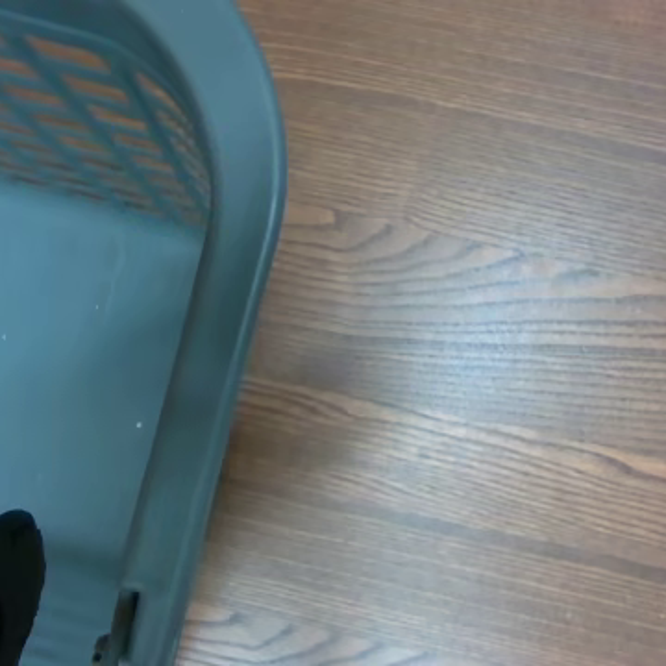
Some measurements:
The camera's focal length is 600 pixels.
Query: i need the depth for the basket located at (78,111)
1: 7.0cm
2: 25.0cm
3: 13.3cm
Result: 2
Query: The basket: left or right of the hand?
1: left
2: right
Result: 1
Query: Going by the picture from the wrist, should the gripper shift up or shift down to point at the basket?
1: down
2: up
Result: 2
